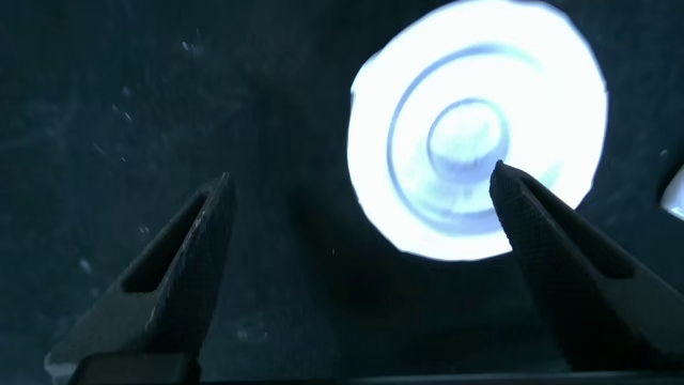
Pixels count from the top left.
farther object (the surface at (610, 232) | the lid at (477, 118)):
the surface at (610, 232)
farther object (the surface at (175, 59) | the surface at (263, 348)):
the surface at (263, 348)
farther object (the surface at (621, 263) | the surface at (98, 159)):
the surface at (98, 159)
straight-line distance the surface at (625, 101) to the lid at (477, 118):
8 cm
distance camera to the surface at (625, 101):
16 cm
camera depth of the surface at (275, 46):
15 cm
